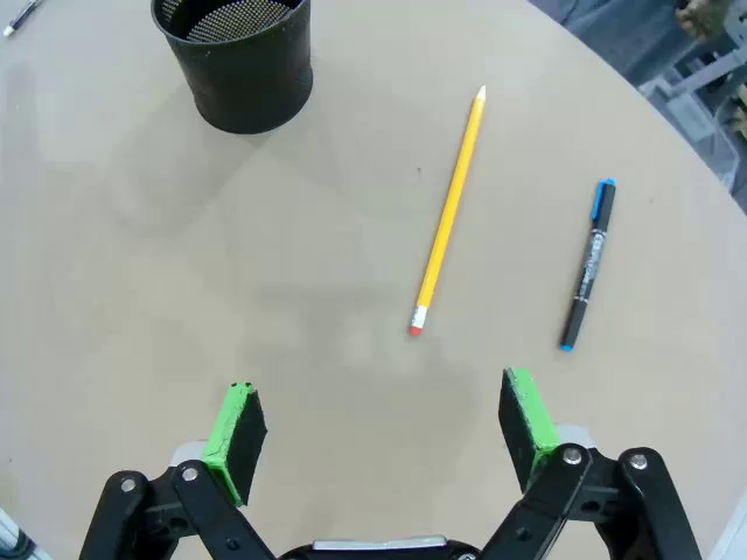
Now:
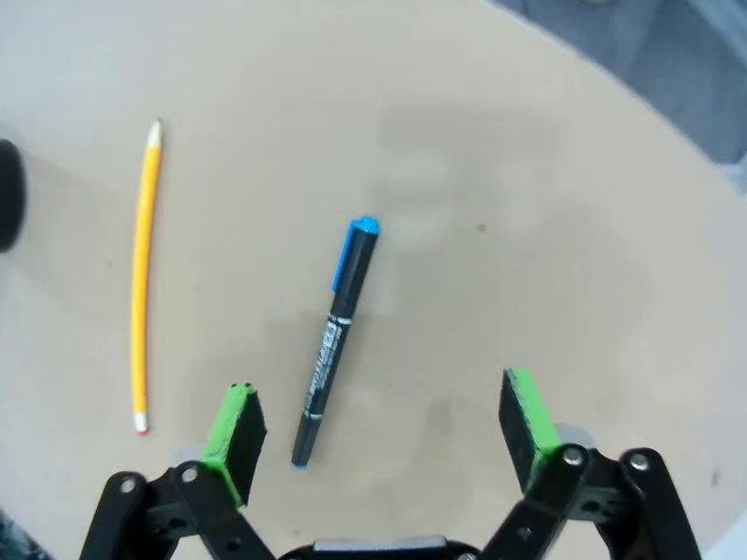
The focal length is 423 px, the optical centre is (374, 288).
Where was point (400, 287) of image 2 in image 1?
[620, 225]
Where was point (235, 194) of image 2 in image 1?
[534, 149]
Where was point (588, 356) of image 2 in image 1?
[695, 282]
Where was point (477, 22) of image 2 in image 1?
[636, 102]
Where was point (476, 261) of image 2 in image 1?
[649, 218]
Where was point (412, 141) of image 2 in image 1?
[619, 150]
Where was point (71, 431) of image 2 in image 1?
[280, 351]
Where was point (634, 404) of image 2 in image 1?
[716, 318]
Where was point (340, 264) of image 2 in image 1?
[596, 203]
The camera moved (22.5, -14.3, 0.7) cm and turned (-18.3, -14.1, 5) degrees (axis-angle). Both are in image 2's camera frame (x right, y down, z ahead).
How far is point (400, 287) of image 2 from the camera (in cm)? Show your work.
Same point in image 1: (620, 225)
Lens distortion: too large to triangulate
Estimated depth ≈ 18.9 cm
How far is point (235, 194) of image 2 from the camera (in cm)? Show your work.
Same point in image 1: (534, 149)
Lens distortion: too large to triangulate
Estimated depth ≈ 18.8 cm
